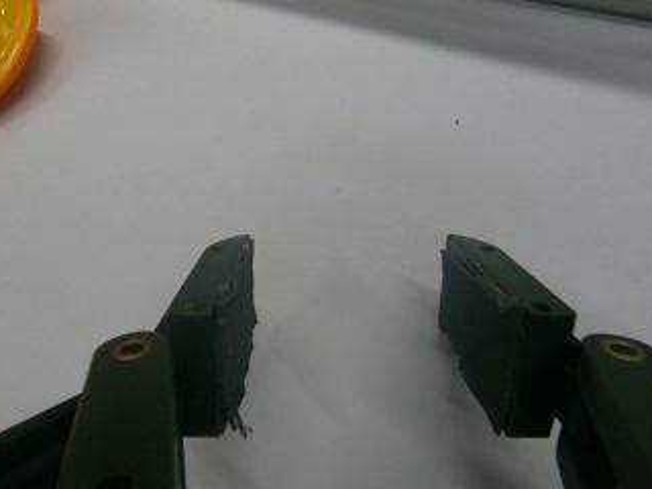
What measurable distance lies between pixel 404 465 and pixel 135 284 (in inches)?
3.48

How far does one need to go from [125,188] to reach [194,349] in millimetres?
101

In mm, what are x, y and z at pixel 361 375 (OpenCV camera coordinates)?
(9, 32, 109)

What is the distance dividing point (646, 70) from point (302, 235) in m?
0.134

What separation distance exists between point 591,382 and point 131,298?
4.46 inches

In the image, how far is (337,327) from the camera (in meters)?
0.116

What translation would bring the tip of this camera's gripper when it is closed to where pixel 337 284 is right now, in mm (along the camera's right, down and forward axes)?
(-2, 2, 10)

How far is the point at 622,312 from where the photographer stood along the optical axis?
112mm

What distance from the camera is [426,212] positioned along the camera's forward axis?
13.3 centimetres

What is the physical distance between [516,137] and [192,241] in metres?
0.109

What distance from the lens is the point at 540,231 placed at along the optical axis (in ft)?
0.415

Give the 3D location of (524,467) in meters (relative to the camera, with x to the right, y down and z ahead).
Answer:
(0.041, 0.047, 0.093)

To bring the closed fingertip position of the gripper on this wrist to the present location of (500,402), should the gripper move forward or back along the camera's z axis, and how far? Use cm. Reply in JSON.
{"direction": "back", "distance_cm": 3.5}

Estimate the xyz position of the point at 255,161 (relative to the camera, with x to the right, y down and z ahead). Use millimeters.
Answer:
(-24, -28, 151)

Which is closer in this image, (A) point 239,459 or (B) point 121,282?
(A) point 239,459

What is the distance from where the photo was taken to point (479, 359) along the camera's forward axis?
0.276 feet

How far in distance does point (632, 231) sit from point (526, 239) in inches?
1.11

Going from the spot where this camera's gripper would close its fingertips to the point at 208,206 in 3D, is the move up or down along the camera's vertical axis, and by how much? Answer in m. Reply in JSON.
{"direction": "up", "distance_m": 0.021}

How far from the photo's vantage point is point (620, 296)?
114 millimetres

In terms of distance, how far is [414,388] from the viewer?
0.106 m

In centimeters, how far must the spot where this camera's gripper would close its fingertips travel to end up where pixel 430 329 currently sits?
2.5

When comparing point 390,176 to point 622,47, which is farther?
point 622,47

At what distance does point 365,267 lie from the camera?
125mm

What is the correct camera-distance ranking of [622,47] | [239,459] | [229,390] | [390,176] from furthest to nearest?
1. [622,47]
2. [390,176]
3. [239,459]
4. [229,390]

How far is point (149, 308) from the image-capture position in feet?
0.406

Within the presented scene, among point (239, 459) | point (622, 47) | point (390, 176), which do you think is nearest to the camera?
point (239, 459)

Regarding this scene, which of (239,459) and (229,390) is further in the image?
(239,459)
